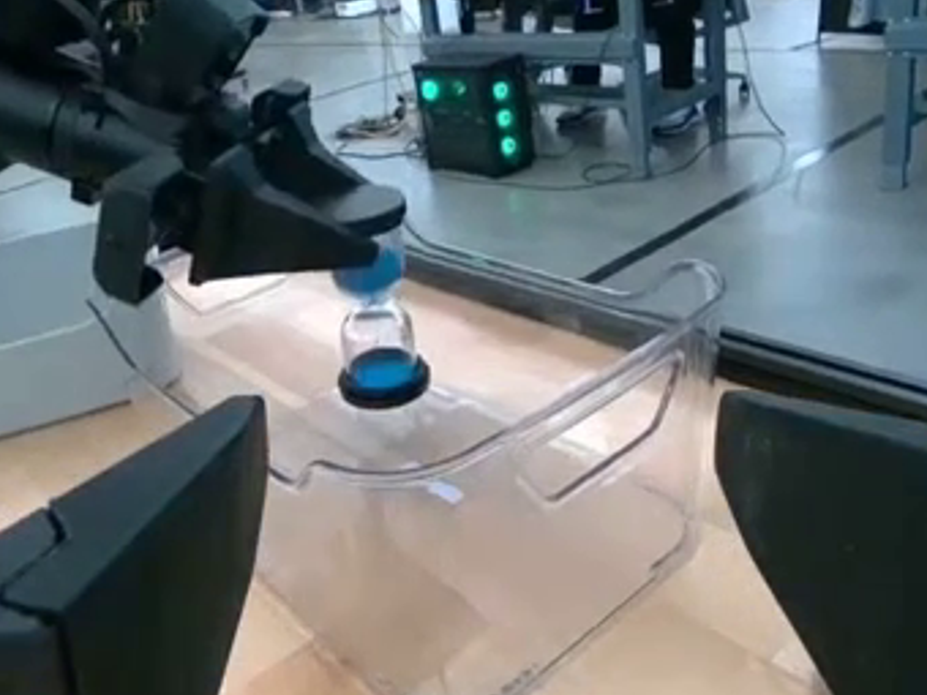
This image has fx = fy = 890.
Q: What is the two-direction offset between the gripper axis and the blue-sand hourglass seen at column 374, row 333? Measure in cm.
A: 3.3 to the left / 11.6 down
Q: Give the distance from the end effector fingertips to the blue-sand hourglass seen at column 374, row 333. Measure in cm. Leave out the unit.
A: 31.8
